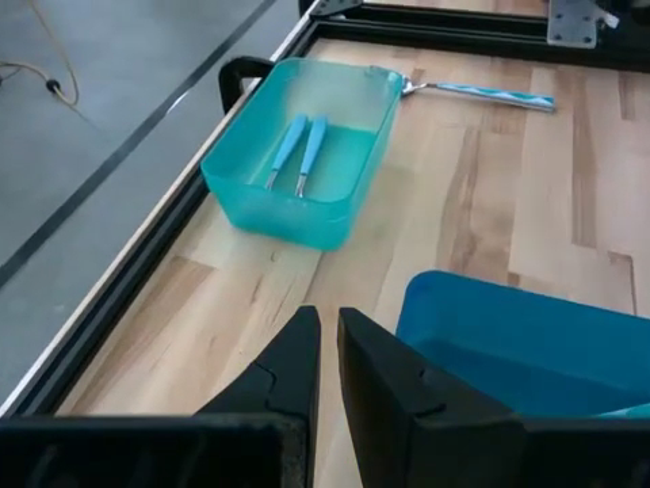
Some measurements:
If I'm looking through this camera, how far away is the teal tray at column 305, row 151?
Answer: The camera is 44.4 cm from the teal tray at column 305, row 151.
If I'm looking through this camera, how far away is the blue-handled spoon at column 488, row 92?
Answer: The camera is 49.6 cm from the blue-handled spoon at column 488, row 92.
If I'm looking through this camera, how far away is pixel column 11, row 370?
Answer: The camera is 117.2 cm from pixel column 11, row 370.
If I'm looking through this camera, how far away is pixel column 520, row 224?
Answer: The camera is 38.3 cm from pixel column 520, row 224.
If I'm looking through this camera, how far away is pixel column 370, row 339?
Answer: The camera is 8.5 cm from pixel column 370, row 339.
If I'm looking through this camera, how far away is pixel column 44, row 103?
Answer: The camera is 205.1 cm from pixel column 44, row 103.
